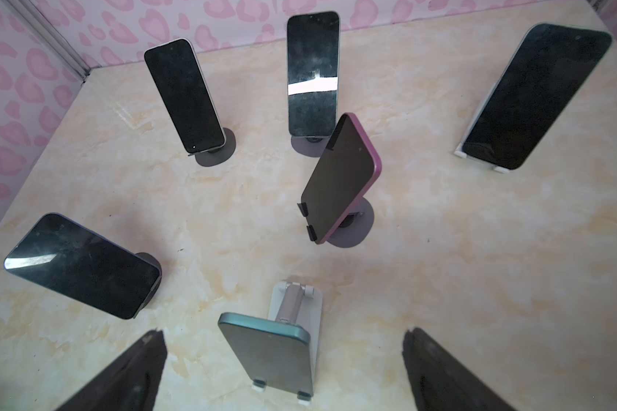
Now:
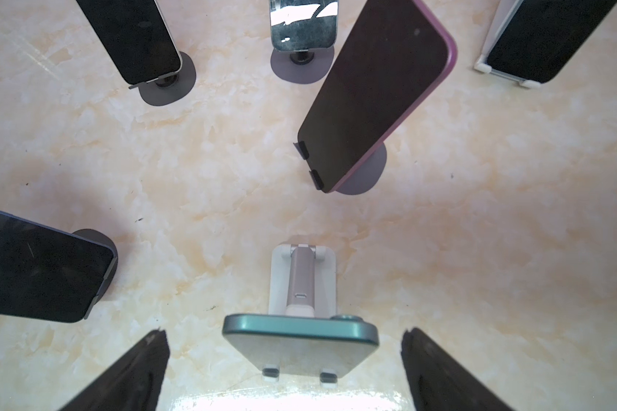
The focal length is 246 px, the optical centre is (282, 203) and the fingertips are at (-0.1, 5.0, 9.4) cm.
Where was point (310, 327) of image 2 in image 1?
[272, 327]
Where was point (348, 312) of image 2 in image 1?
[327, 344]
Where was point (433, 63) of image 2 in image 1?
[368, 169]
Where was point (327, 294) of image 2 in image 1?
[312, 327]
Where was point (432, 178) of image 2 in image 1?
[410, 240]
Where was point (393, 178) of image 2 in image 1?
[377, 237]
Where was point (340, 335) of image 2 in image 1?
[287, 334]
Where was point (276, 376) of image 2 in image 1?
[263, 387]
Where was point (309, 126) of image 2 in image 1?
[308, 192]
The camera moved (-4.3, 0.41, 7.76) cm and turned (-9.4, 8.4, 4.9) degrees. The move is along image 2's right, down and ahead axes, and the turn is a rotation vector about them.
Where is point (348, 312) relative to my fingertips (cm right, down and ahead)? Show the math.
Same point in image 1: (327, 344)
Lens distortion: small
Corrected for the turn = (327, 344) rotated by (9.4, -8.4, -4.9) degrees = (298, 290)
Parallax in x = 298 - 348 = -50 px
Pixels from centre = 298 - 282 = 16 px
Depth = (focal length * move right - pixels from centre * move ahead) / parallax = (246 * (-4.3) - 16 * 7.76) / (-50) = (-1057.8 - 124.16) / (-50) = -1181.96 / (-50) = 23.6 cm
Right of the camera ~ 6.3 cm
Down from the camera ~ 9.8 cm
From the fingertips = (right, down, depth) - fingertips = (6.3, 9.8, 23.6) - (-0.1, 5.0, 9.4) = (6.4, 4.8, 14.2) cm
Between the fingers? no
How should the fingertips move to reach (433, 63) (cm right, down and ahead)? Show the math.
Same point in image 1: (368, 169)
Lens distortion: small
Corrected for the turn = (368, 169) rotated by (9.4, -8.4, -4.9) degrees = (327, 123)
Parallax in x = 327 - 433 = -106 px
Pixels from centre = 327 - 282 = 45 px
Depth = (focal length * move right - pixels from centre * move ahead) / parallax = (246 * (-4.3) - 45 * 7.76) / (-106) = (-1057.8 - 349.2) / (-106) = -1407 / (-106) = 13.3 cm
Right of the camera ~ 8.2 cm
Down from the camera ~ -7.1 cm
From the fingertips = (right, down, depth) - fingertips = (8.2, -7.1, 13.3) - (-0.1, 5.0, 9.4) = (8.3, -12.1, 3.9) cm
Between the fingers? no
